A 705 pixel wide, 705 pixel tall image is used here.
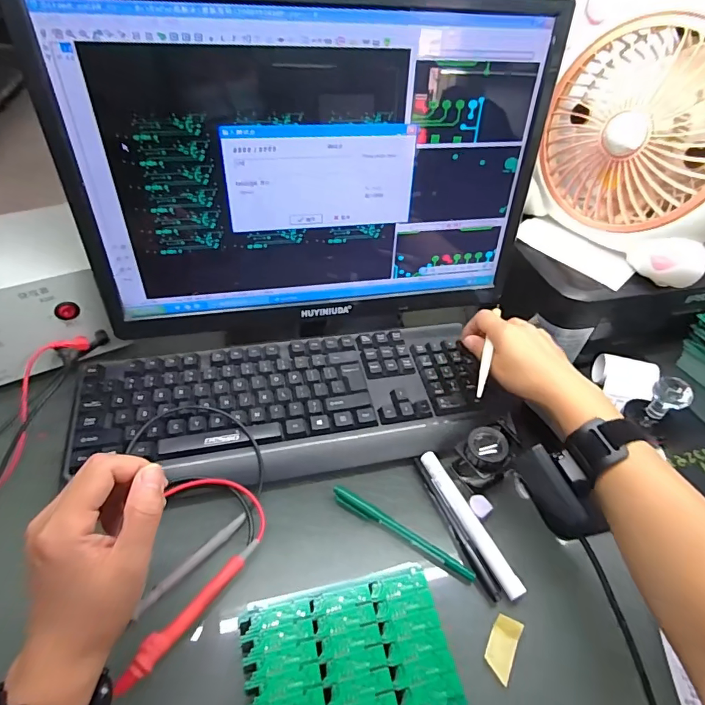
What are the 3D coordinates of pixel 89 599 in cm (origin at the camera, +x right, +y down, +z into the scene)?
(-14.0, 13.1, 23.6)

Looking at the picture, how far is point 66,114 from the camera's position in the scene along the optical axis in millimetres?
347

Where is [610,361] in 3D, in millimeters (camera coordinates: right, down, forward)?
(309, 11, 533)

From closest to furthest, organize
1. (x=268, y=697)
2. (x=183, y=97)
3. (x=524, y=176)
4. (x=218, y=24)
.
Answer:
(x=268, y=697)
(x=218, y=24)
(x=524, y=176)
(x=183, y=97)

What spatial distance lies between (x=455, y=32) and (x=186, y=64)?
63.4cm

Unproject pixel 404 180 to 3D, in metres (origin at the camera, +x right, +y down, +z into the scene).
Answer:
(0.051, -0.170, 0.437)

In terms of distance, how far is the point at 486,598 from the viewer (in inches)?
14.55

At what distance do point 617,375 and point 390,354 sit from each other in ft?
0.890

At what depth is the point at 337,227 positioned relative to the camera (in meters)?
0.450

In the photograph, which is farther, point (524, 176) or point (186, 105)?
point (186, 105)

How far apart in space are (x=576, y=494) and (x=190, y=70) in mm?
908

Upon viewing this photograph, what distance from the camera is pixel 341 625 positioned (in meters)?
0.304

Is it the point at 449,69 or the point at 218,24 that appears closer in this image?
the point at 218,24

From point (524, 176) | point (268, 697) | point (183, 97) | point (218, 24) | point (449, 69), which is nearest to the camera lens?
point (268, 697)

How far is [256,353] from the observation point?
492 millimetres

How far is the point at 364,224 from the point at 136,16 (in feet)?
0.798

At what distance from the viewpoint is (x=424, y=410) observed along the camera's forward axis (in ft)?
1.530

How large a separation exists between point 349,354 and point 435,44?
0.985 feet

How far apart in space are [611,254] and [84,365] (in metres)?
0.604

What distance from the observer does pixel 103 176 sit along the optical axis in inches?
14.89

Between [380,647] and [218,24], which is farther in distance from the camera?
[218,24]

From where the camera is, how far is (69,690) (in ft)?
0.776

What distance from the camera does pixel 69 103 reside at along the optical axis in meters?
0.344
